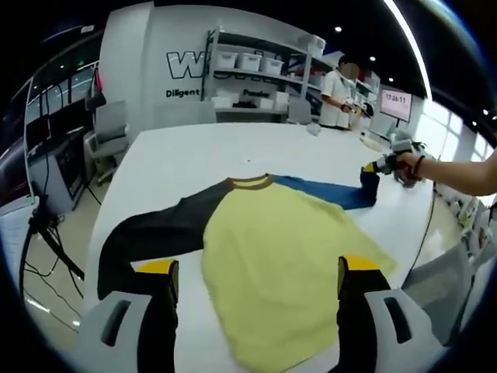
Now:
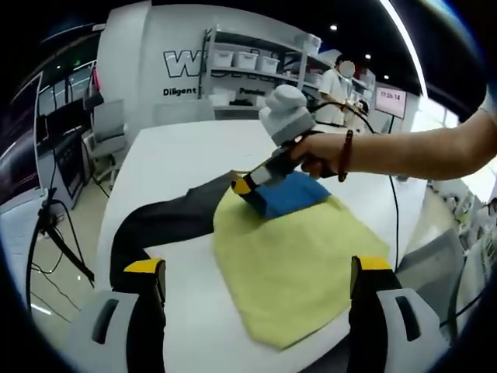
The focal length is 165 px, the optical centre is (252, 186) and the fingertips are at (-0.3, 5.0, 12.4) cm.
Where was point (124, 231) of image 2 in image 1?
[112, 242]
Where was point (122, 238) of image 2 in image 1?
[109, 250]
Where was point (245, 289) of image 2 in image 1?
[233, 312]
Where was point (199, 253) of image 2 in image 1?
[189, 270]
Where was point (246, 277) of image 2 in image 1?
[236, 298]
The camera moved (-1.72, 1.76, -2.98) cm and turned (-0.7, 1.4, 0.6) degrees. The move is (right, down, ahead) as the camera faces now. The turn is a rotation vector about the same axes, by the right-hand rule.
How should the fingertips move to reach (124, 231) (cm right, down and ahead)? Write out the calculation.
In image 1: (112, 242)
Lens distortion: too large to triangulate
Depth by eye ≈ 23.7 cm
Right of the camera ≈ -24.4 cm
Down from the camera ≈ 8.6 cm
Offset = (right, down, depth) − fingertips = (-24.4, 8.6, 23.7) − (-0.3, 5.0, 12.4) = (-24.1, 3.6, 11.3) cm
Between the fingers? no
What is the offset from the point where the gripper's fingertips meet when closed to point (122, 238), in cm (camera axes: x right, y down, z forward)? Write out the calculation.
In image 1: (109, 250)
Lens distortion: too large to triangulate
Depth by eye ≈ 22.5 cm
Right of the camera ≈ -24.2 cm
Down from the camera ≈ 9.8 cm
Offset = (right, down, depth) − fingertips = (-24.2, 9.8, 22.5) − (-0.3, 5.0, 12.4) = (-23.9, 4.8, 10.1) cm
Between the fingers? no
